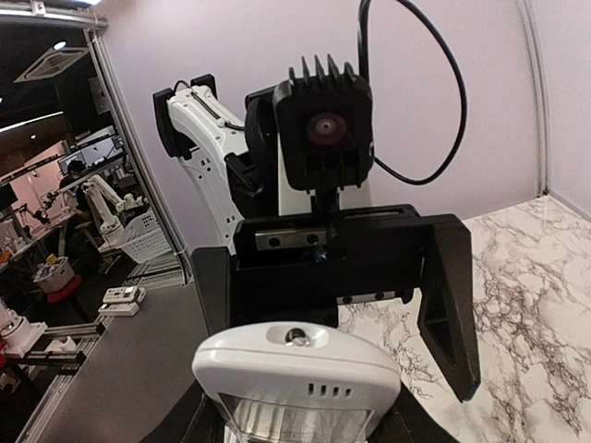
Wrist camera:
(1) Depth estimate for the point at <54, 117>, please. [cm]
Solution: 352.2 centimetres
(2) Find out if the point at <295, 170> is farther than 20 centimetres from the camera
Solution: no
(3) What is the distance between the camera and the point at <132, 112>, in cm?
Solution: 69.8 centimetres
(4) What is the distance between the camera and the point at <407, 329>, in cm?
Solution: 46.2 centimetres
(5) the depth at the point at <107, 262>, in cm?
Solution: 289.0 centimetres
